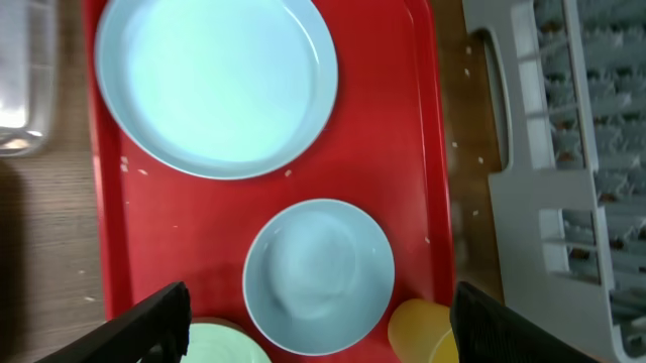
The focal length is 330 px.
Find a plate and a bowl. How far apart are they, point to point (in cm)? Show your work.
Plate: pixel (218, 74), depth ≈ 27.6 cm
Bowl: pixel (319, 263), depth ≈ 29.4 cm
Gap across the image ≈ 18.5 cm
Depth gap = 29.4 − 27.6 = 1.8 cm
Distance = √(gap across the image² + depth gap²) = √(18.5² + 1.8²) = 18.6 cm
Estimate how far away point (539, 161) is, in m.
0.294
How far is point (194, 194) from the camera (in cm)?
27.1
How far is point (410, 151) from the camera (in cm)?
32.2
